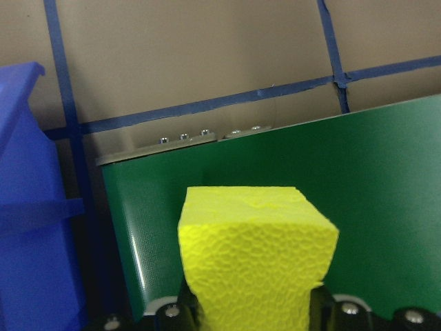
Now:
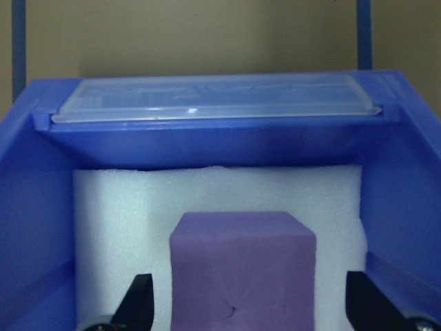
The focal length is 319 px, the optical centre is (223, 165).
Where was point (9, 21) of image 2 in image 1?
out of view
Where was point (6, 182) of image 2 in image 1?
out of view
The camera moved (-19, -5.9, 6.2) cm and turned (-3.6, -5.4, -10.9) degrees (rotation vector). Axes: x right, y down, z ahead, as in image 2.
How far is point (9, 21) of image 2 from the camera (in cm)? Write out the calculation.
In image 1: out of view, so can't triangulate
Estimated depth ≈ 21.7 cm
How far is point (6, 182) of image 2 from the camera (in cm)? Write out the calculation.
In image 1: out of view, so can't triangulate
Estimated depth ≈ 13.6 cm
